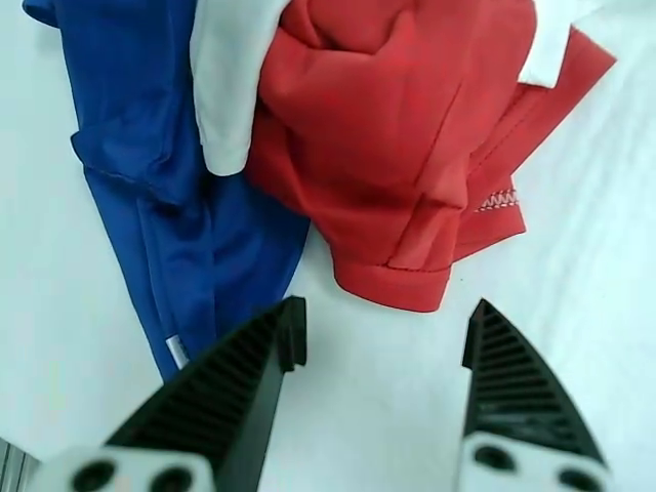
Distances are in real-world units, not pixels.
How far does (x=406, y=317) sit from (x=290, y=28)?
12.0 centimetres

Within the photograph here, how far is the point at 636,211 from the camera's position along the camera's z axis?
17.1 centimetres

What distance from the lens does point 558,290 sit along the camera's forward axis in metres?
0.18

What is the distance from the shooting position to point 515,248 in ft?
0.60

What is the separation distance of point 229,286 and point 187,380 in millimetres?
125

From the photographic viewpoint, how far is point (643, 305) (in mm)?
170

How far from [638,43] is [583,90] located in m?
0.03

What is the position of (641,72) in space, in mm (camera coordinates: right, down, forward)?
(115, -64, 169)

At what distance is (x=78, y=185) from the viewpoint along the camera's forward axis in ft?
0.82

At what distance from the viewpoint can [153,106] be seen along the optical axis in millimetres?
192

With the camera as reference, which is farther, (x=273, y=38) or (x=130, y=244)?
(x=130, y=244)

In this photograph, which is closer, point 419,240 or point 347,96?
point 347,96

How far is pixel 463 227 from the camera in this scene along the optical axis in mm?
178

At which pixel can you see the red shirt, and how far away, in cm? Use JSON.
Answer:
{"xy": [400, 134], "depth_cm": 12.7}

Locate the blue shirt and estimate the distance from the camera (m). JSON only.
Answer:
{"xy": [155, 174], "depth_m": 0.196}

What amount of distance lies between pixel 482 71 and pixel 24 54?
0.852ft

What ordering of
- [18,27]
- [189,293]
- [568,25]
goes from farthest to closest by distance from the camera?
1. [18,27]
2. [189,293]
3. [568,25]

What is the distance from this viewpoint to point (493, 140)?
0.17 metres

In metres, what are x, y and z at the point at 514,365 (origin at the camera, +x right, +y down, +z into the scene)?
(0.040, 0.026, 0.101)
